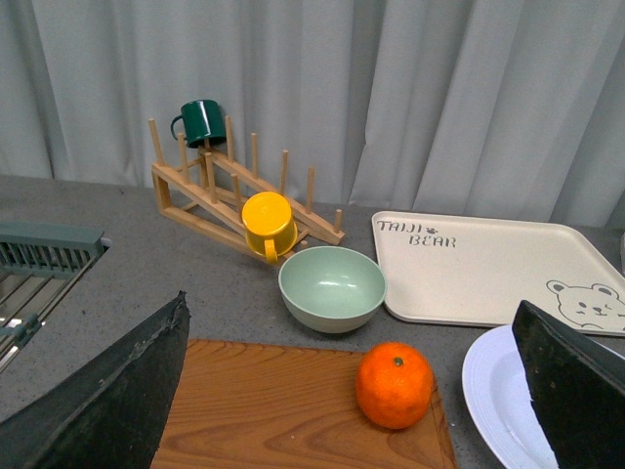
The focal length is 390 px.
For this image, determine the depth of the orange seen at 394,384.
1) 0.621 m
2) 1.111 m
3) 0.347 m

3)

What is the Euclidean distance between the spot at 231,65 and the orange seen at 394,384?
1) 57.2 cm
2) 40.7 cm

1)

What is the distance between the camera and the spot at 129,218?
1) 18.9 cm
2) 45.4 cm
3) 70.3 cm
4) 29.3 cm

3)

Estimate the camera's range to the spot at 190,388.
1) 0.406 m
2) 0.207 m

1)

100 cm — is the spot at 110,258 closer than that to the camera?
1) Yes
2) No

1)

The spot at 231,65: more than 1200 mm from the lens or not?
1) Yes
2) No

2)

